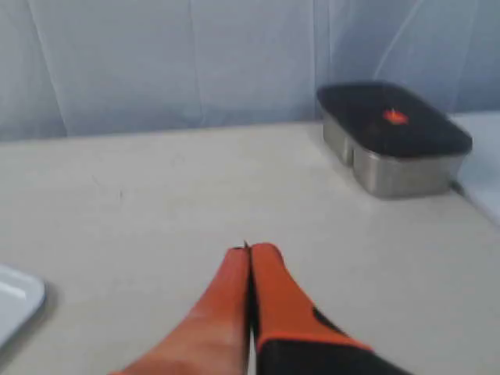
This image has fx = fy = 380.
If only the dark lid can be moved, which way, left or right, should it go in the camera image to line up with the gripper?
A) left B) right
A
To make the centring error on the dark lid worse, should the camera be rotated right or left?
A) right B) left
B
